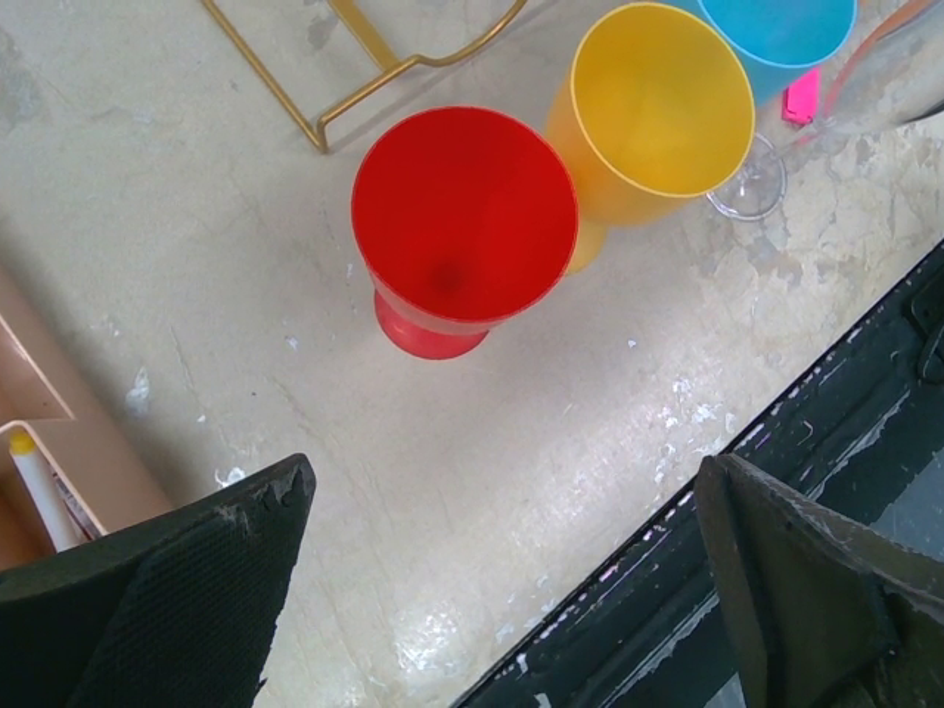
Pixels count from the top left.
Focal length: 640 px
Operator: How far would my fingertips travel in a straight line to get to the blue cup at [782, 36]? Reply in plain English.
Robot: roughly 29.7 cm
Operator: How far forward is the red cup at [465, 195], measured from the fingertips along where the gripper points? Reply in plain English.
Robot: Still 16.5 cm.
Operator: How far is the red cup at [465, 195] laterally from where the fingertips are? Reply in plain English.
Robot: Estimate: 3.0 cm to the left.
